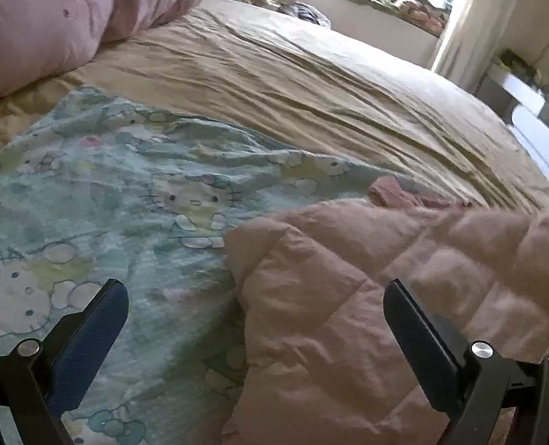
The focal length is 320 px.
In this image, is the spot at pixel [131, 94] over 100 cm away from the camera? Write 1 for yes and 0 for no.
0
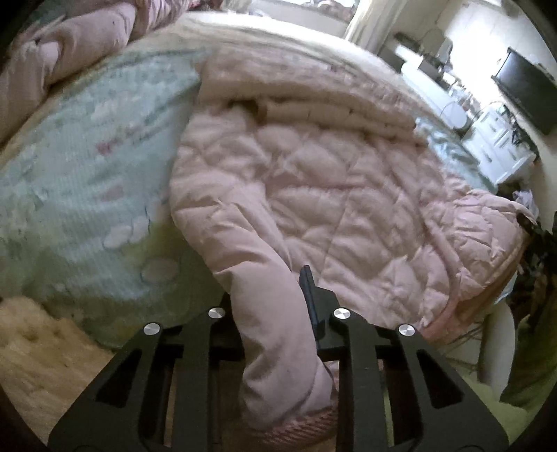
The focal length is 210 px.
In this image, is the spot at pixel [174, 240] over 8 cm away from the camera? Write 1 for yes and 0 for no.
1
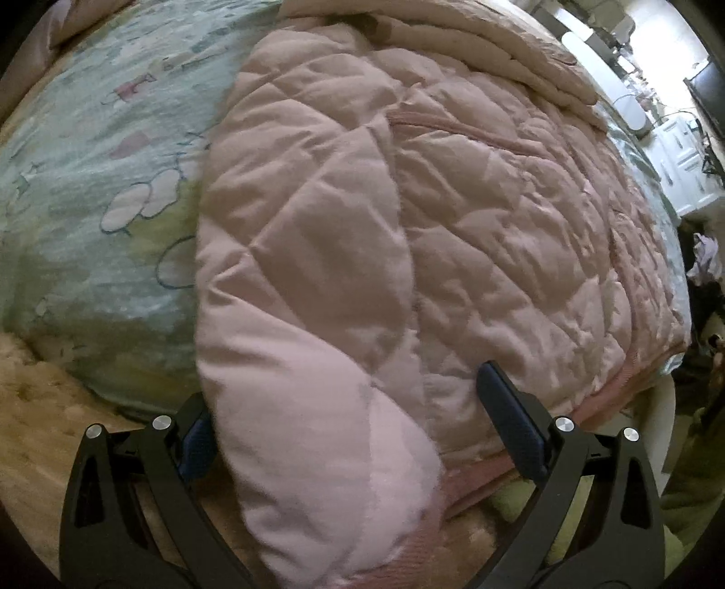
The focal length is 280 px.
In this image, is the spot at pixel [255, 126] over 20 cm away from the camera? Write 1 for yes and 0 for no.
0
